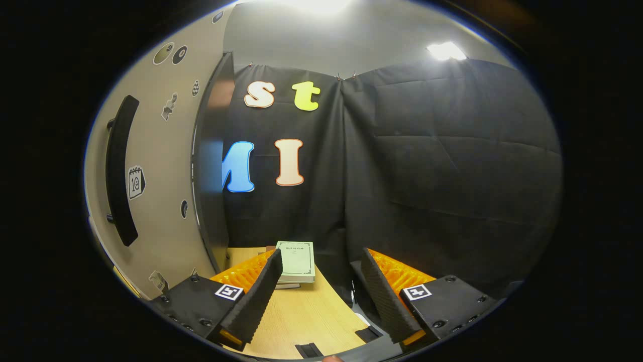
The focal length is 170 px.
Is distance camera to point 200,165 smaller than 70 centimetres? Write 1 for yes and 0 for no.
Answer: 1
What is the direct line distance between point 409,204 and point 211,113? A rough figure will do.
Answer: 81 centimetres
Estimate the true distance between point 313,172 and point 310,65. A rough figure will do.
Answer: 91 centimetres
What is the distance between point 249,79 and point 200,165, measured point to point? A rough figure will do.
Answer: 78 centimetres
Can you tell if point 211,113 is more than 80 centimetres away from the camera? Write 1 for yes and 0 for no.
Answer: 0
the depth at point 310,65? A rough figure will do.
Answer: 86 centimetres
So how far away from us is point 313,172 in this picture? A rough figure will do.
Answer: 88 centimetres
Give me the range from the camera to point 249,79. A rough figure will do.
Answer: 69 centimetres
